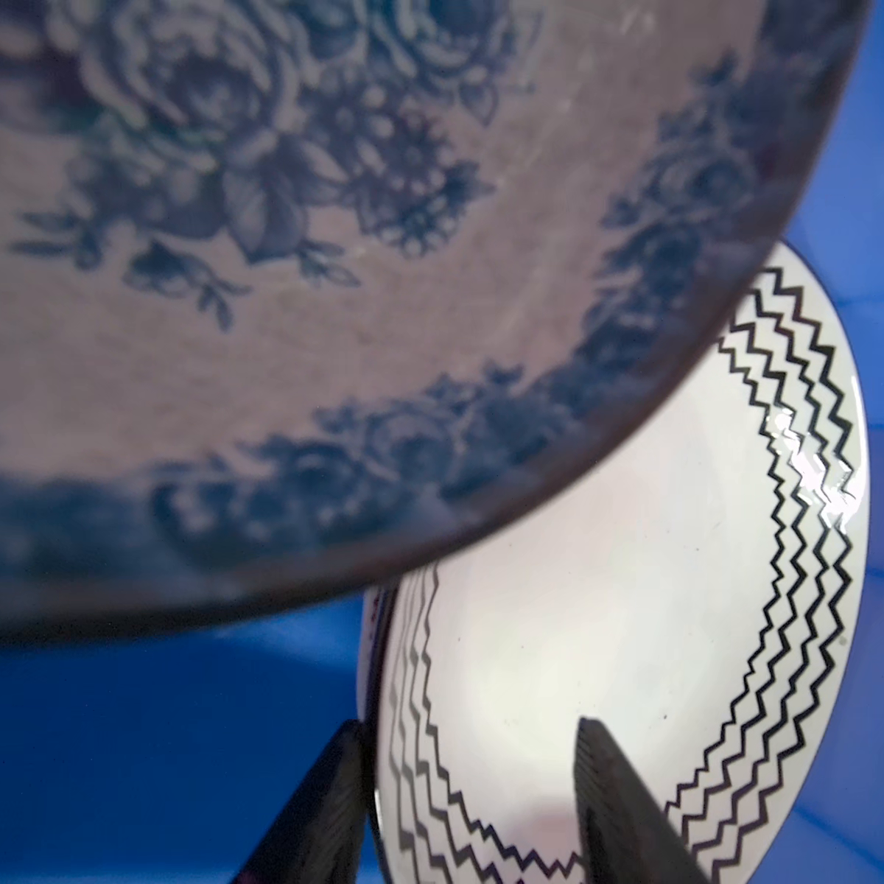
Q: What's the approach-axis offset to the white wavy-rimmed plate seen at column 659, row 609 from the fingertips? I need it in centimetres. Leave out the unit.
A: 7.8
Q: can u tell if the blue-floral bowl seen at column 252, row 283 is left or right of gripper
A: left
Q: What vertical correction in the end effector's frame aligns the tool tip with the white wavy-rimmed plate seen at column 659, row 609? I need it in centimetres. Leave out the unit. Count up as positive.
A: -3.8
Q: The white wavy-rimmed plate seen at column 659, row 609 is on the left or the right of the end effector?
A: right
